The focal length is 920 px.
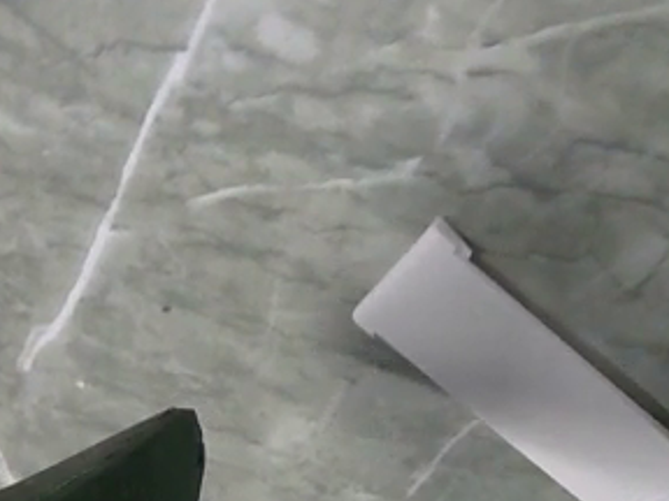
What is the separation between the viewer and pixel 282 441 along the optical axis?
0.628 ft

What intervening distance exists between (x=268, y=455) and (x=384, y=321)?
5.2 centimetres

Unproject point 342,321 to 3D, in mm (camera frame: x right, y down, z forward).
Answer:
(2, 13, 165)

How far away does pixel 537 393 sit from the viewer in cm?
15.3

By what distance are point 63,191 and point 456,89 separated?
0.083 meters

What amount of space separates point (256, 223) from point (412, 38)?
47 mm

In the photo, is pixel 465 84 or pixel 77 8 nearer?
pixel 465 84

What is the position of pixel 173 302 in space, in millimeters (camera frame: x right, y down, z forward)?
(-30, 10, 182)

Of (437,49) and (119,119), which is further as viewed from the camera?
(119,119)

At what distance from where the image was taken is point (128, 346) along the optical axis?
0.196 metres

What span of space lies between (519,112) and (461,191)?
1.7 cm

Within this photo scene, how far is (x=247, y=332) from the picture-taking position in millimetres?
178

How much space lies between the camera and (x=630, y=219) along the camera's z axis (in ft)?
0.421

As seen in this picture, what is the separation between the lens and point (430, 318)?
6.12 inches

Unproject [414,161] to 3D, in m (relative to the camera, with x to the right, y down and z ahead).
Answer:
(0.012, -0.014, 0.141)

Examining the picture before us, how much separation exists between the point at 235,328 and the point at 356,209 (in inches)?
1.65

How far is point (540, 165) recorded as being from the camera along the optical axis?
131 millimetres

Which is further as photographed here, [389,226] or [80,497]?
[389,226]

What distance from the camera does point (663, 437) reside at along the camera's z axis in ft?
0.472

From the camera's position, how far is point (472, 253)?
0.474 feet

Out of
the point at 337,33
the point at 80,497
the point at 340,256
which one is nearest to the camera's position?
the point at 80,497

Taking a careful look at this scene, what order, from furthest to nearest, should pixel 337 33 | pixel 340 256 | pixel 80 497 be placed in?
pixel 340 256, pixel 337 33, pixel 80 497

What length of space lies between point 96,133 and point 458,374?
2.97 inches
